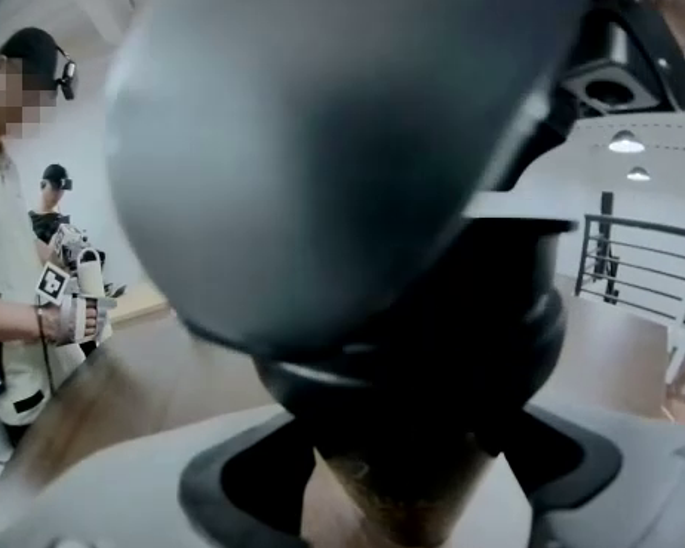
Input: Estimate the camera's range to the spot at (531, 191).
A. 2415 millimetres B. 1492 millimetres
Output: A
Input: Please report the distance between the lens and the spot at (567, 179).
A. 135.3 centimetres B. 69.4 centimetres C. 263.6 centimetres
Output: C
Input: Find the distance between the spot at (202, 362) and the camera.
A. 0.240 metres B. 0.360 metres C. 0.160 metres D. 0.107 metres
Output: B
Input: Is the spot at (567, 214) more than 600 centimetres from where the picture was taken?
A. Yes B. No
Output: B
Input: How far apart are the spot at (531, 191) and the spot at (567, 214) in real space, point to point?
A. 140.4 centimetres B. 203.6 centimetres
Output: A
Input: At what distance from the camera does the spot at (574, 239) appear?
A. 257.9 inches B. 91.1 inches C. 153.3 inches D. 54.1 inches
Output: B
